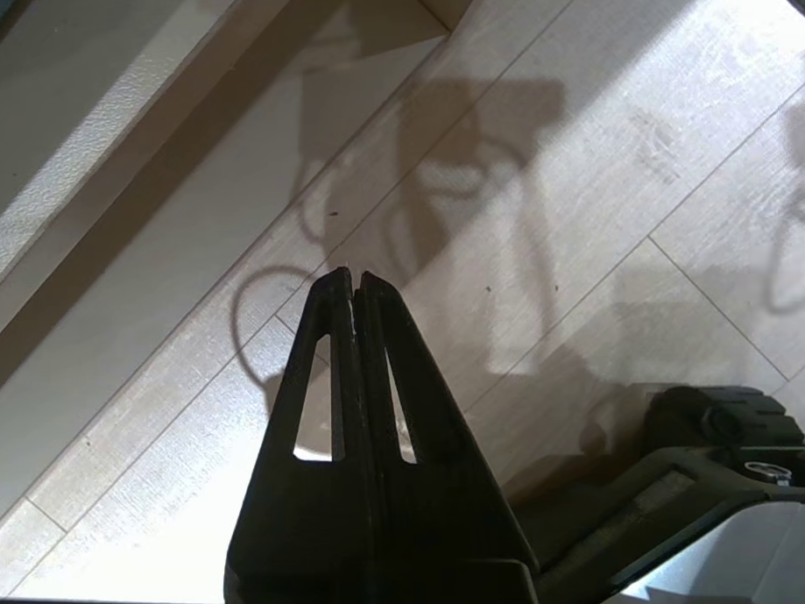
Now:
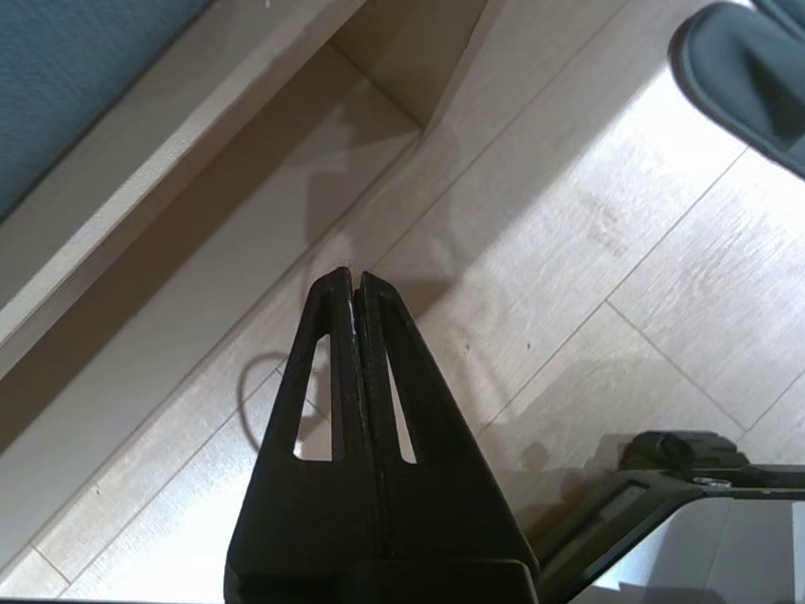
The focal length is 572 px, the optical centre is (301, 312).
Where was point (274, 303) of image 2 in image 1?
[274, 239]
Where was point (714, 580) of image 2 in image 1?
[764, 588]
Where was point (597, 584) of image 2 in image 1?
[628, 592]
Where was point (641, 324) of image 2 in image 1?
[685, 264]
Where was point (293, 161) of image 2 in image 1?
[290, 75]
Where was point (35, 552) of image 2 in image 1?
[28, 503]
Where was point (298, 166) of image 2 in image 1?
[297, 80]
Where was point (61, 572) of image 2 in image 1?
[56, 521]
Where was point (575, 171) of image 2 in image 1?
[627, 81]
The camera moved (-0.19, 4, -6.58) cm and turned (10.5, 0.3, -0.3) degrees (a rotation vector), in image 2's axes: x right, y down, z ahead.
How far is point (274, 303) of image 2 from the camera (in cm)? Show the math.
Match in image 1: (274, 239)
Lens distortion: small
With the camera's turn undone = (274, 239) rotated by (-10.5, -0.3, 0.3) degrees = (271, 344)
Parallax in y = 344 − 303 = 41 px
Pixels from centre = 344 − 312 = 32 px
Depth = (focal length × move down − pixels from centre × move ahead) ÷ parallax = (572 × 4 − 32 × (-6.58)) ÷ 41 = (2288 − (-210.56)) ÷ 41 = 2498.56 ÷ 41 = 60.9 cm
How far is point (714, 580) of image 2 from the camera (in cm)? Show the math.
Match in image 1: (764, 588)
Lens distortion: small
With the camera's turn undone = (764, 588) rotated by (-10.5, -0.3, 0.3) degrees = (811, 733)
Parallax in y = 733 − 580 = 153 px
Pixels from centre = 733 − 312 = 421 px
Depth = (focal length × move down − pixels from centre × move ahead) ÷ parallax = (572 × 4 − 421 × (-6.58)) ÷ 153 = (2288 − (-2770.18)) ÷ 153 = 5058.18 ÷ 153 = 33.1 cm
